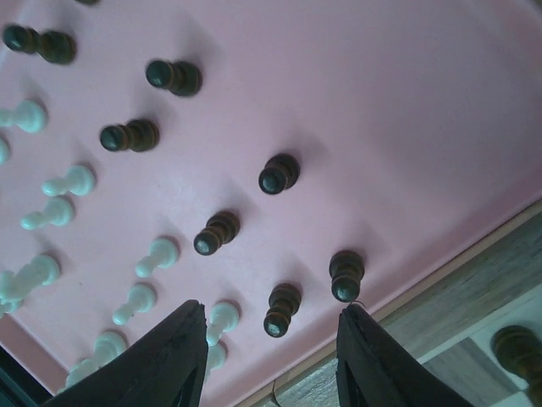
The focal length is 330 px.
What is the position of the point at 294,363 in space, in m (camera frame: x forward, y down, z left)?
(0.163, 0.079, -0.011)

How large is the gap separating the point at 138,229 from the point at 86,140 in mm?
52

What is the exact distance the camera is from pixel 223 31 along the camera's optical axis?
14.1 centimetres

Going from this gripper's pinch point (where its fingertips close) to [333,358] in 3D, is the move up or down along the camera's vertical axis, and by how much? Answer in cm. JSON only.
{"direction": "down", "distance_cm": 3.4}

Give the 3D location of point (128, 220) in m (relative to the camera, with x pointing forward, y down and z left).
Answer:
(0.175, 0.009, 0.076)

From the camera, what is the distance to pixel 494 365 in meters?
0.13

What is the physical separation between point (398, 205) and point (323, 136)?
0.145ft

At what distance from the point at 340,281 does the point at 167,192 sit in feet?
0.31

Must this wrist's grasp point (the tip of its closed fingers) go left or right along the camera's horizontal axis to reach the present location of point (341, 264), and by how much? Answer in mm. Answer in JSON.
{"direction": "right", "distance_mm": 30}

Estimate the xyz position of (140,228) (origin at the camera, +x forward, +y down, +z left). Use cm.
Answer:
(17.5, 1.3, 6.9)

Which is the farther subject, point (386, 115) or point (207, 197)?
point (207, 197)

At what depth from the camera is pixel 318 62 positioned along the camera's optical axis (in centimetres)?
13.6

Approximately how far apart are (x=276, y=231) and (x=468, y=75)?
101mm

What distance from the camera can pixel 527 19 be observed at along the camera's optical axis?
0.362ft

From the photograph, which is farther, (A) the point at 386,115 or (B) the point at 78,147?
(B) the point at 78,147

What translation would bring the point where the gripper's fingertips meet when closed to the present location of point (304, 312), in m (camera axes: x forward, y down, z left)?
(0.071, 0.021, -0.015)

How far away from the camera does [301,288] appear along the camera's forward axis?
0.16 m

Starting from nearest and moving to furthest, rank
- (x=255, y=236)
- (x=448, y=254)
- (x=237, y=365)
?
(x=448, y=254), (x=255, y=236), (x=237, y=365)

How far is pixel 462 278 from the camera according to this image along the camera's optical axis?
12.4 cm

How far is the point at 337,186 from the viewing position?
0.15m

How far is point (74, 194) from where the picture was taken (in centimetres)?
17.8

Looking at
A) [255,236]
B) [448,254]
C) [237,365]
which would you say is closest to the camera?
[448,254]

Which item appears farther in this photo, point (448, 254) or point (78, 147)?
point (78, 147)

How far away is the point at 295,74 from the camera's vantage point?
0.456 feet

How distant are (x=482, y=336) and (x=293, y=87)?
125mm

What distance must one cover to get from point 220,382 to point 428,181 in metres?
0.16

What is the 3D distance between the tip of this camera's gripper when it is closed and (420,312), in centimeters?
6.9
